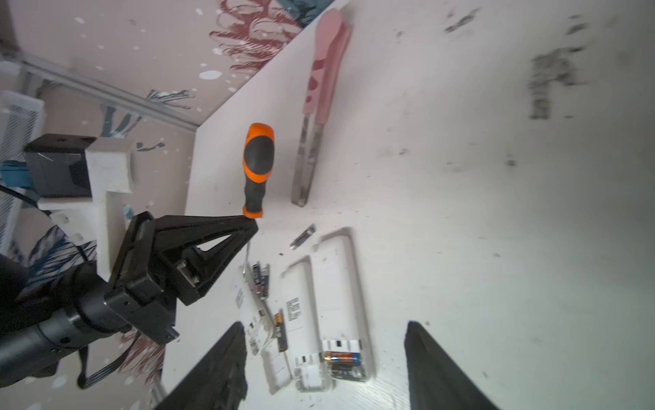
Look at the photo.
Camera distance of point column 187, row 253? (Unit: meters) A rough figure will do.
~0.20 m
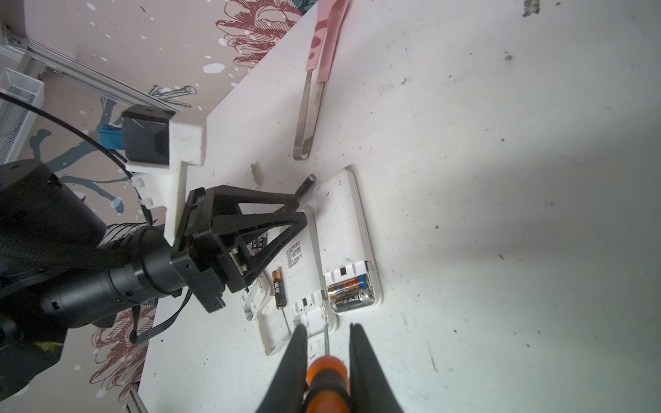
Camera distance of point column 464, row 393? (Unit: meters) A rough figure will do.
~0.15 m
